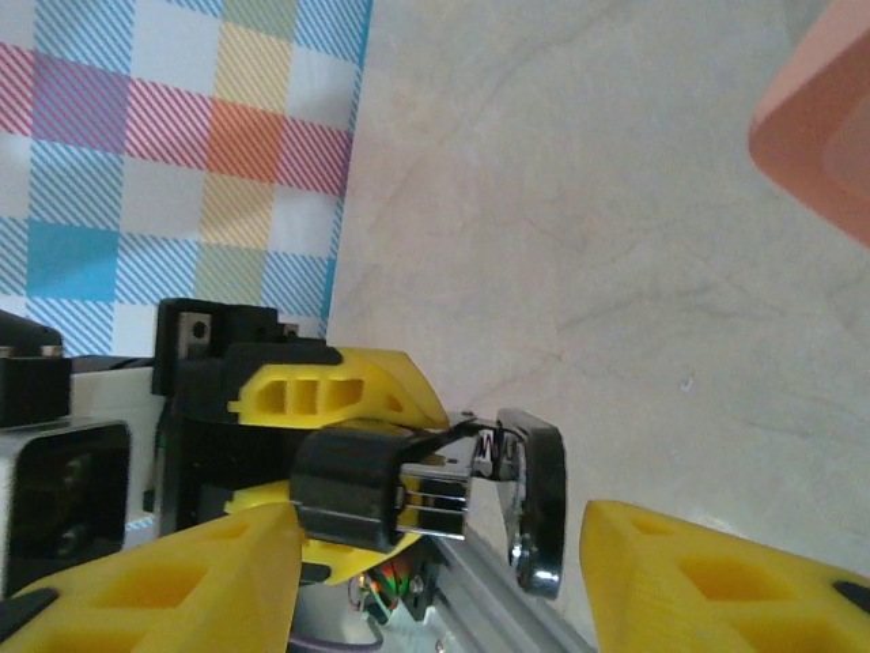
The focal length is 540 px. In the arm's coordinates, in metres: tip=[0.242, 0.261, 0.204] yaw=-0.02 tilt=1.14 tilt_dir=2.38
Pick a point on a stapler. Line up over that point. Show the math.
Stapler: pixel (408, 490)
Going straight down, the gripper lands at: (546, 517)
Gap right in the picture ≈ -0.028 m
Gap up in the picture ≈ 0.004 m
Picture right, in the arm's axes = (cos(yaw), sin(yaw)) = (cos(-0.02), sin(-0.02)) = (1.000, -0.020)
Picture up, in the arm's axes = (-sin(yaw), cos(yaw)) = (0.020, 1.000)
Move = gap right * picture right + gap up * picture up = -0.028 * (1.000, -0.020) + 0.004 * (0.020, 1.000) = (-0.028, 0.005) m
Goal = tip + move = (0.242, 0.261) + (-0.028, 0.005) = (0.214, 0.266) m
Distance to move = sqrt((-0.028)^2 + 0.005^2) = 0.028 m
Already lined up (within 0.02 m)? 0.028 >= 0.02, so no
